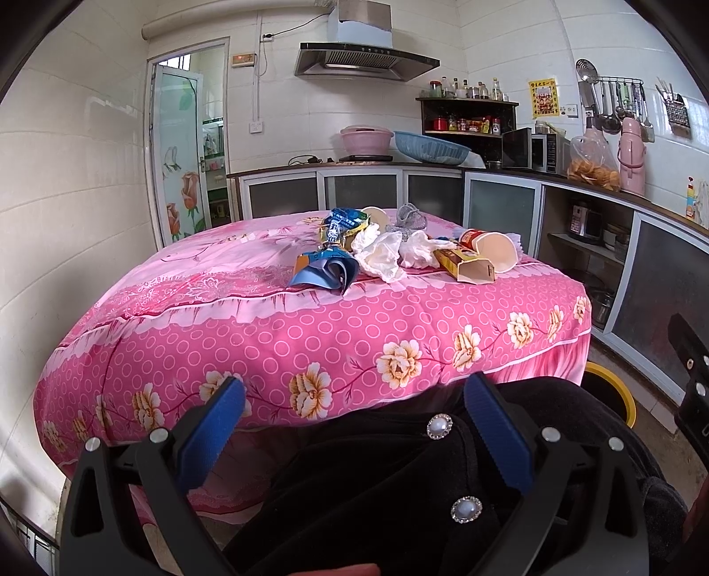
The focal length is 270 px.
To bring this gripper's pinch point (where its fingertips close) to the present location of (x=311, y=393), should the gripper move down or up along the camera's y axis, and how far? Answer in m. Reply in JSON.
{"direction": "down", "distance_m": 0.051}

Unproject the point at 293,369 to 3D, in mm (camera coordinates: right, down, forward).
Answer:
(-57, 63, 243)

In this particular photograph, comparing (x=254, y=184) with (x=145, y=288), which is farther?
(x=254, y=184)

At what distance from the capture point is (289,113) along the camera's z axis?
62.69 inches

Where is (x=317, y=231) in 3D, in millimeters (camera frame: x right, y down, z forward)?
(-90, -168, 641)

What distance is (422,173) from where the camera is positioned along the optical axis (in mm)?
1508

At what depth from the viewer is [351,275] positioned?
31.2 cm

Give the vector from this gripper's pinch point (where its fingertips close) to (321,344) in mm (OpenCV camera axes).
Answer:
(-31, 6, 126)

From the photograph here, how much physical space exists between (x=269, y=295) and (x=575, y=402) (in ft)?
1.173

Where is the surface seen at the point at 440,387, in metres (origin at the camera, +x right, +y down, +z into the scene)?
(0.094, 0.094, 0.278)

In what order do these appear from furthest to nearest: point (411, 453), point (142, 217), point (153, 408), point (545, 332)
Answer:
point (142, 217) → point (545, 332) → point (153, 408) → point (411, 453)

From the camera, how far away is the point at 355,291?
321 millimetres

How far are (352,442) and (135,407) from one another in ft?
0.719

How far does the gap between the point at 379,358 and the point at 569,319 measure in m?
0.321

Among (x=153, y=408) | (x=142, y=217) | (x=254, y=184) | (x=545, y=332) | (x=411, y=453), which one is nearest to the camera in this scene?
(x=411, y=453)

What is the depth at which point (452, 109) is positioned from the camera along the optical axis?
1777mm

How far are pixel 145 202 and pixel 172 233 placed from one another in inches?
15.34

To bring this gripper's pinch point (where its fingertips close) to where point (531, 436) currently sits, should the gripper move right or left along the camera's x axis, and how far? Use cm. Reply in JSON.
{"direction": "right", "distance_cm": 5.3}

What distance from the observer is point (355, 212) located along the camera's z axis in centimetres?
39.1

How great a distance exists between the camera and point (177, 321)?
262 millimetres

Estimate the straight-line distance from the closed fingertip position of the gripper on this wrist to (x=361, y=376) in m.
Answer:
0.131

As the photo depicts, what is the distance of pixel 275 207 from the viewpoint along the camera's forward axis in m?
1.376

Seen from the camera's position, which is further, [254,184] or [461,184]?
[461,184]

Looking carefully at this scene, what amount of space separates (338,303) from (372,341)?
0.062 metres

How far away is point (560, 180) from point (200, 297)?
138.5 centimetres

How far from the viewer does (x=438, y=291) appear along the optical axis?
321mm

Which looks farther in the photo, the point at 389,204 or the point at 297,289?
the point at 389,204
